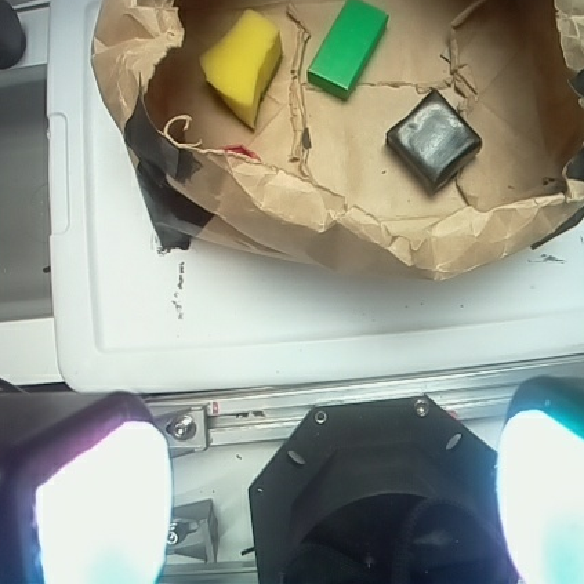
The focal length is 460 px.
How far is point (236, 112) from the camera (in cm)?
28.8
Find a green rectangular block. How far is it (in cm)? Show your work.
Location: (338, 62)
Edges: (324, 90), (371, 4)
Span in pixels = √((371 − 324)² + (90 − 4)²) = 98 px
True span ≈ 6.5 cm
Distance = focal length × true span ÷ span in pixels = 460 × 6.5 ÷ 98 = 30.5 cm
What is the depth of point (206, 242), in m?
0.292
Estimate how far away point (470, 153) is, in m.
0.277
